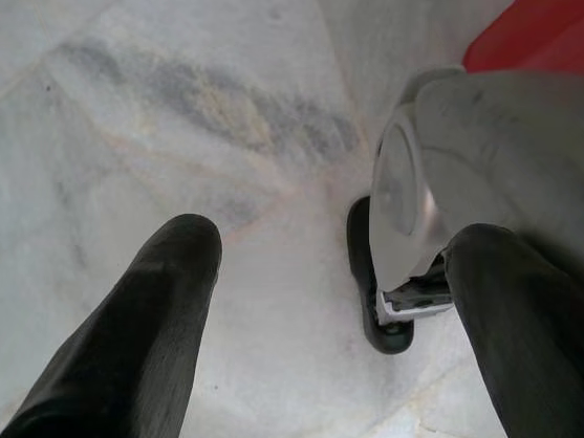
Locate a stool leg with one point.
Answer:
(548, 24)

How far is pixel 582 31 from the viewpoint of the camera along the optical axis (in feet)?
1.181

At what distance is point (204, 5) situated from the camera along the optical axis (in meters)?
0.538

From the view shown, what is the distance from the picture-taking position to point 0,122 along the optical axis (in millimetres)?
559

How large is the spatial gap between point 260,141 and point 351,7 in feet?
0.661

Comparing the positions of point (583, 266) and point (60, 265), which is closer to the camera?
point (583, 266)

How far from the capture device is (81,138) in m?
0.554

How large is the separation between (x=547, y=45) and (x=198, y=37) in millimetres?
393

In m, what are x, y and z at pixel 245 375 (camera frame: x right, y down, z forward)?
(-0.060, 0.206, 0.556)

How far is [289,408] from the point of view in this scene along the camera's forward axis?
0.555 metres

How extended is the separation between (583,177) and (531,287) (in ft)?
0.115

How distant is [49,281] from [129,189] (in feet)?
0.536

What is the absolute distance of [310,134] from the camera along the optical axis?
53.9 centimetres

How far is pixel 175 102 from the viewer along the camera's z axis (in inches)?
21.49

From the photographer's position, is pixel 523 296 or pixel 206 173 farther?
pixel 206 173

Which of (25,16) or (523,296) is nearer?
(523,296)

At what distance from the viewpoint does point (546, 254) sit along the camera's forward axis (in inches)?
3.62

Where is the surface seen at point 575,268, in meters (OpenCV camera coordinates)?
(0.058, 0.010, 0.085)
